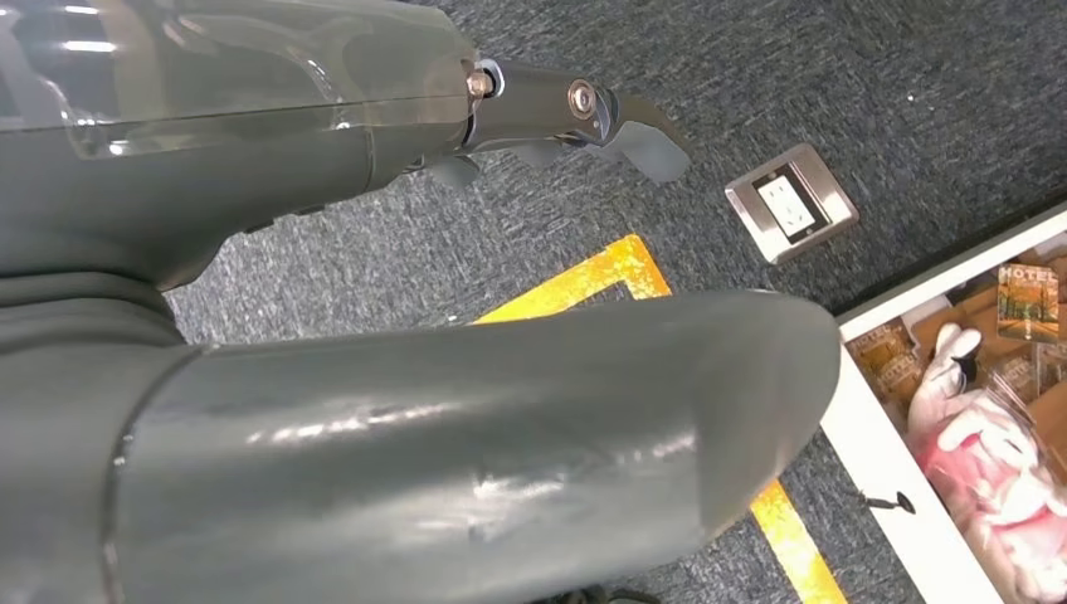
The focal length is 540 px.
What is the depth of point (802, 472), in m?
0.675
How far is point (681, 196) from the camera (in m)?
0.739
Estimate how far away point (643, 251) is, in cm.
73.8
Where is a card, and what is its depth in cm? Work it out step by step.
Location: (1028, 290)
Edges: (1028, 266), (1028, 341)
Size in the image = 341 - 266 = 75 px
Physical size ≈ 8.8 cm
Distance from the camera = focal length × physical size / size in the image = 540 × 8.8 / 75 = 63.4 cm
